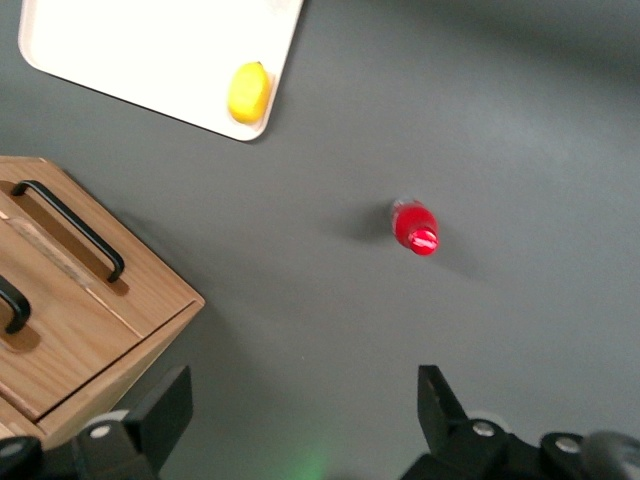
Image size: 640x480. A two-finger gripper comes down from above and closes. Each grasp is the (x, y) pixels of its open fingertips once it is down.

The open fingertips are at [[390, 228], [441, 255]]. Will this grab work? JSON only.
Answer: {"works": true}

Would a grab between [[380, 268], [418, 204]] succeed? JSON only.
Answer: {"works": false, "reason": "slips"}

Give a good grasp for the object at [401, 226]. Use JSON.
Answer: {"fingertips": [[396, 265], [438, 204]]}

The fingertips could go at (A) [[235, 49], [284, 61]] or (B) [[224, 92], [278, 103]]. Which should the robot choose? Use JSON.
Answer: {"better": "B", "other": "misses"}

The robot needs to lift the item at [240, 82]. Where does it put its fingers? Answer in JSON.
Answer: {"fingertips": [[222, 90], [282, 104]]}

